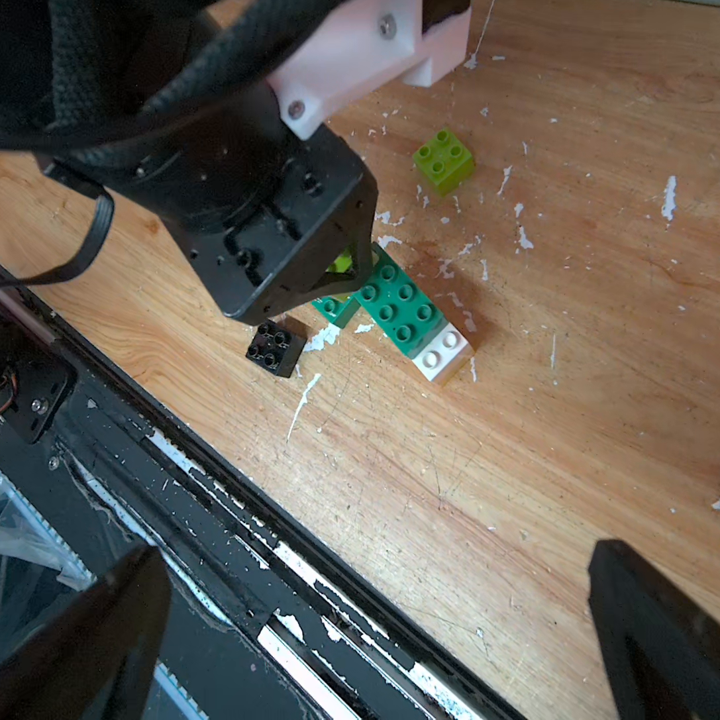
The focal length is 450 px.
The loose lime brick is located 10.5 in from the end effector's fingertips.
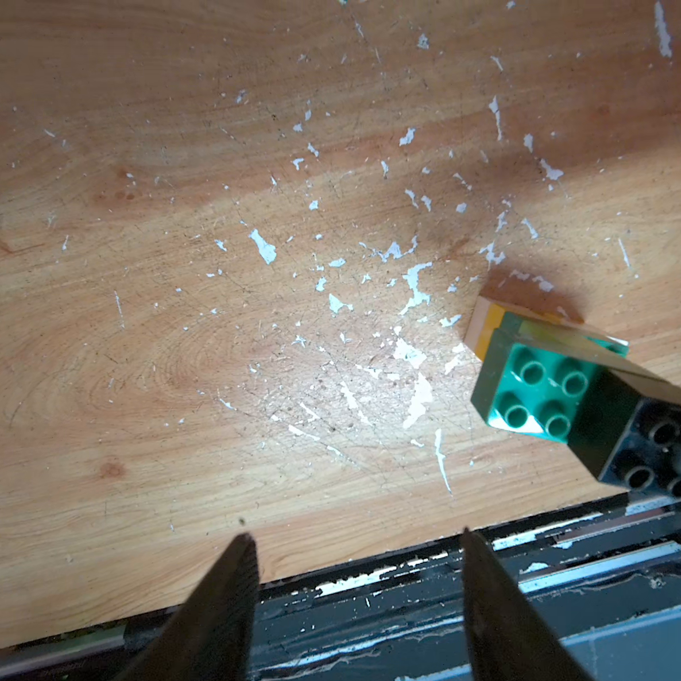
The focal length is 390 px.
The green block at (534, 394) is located 3.4 in from the end effector's fingertips.
